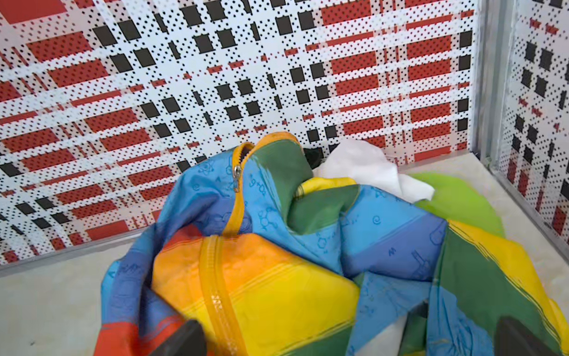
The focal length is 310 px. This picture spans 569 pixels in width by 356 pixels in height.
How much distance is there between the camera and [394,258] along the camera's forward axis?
256 millimetres

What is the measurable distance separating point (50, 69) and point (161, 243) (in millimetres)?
301

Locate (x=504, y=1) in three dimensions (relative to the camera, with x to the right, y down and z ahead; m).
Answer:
(0.283, -0.214, 0.341)

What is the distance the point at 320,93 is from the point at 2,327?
1.695 ft

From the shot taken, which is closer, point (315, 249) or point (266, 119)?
point (315, 249)

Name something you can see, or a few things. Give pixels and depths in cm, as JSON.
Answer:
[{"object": "lime green cloth", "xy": [462, 199], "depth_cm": 33.1}]

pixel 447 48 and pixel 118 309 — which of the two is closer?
pixel 118 309

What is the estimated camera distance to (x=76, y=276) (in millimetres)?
543

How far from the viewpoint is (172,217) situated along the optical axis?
0.346m

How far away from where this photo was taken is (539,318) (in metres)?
0.221

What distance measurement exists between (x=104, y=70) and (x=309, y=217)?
0.371 meters

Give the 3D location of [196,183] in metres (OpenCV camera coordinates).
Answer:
(-0.089, 0.004, 0.365)

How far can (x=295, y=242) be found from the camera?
261 mm

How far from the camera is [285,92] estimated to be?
0.480 metres

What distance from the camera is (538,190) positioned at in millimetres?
382

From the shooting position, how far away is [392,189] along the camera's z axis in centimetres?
30.4

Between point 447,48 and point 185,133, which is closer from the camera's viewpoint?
point 447,48

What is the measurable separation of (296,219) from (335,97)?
0.278 m
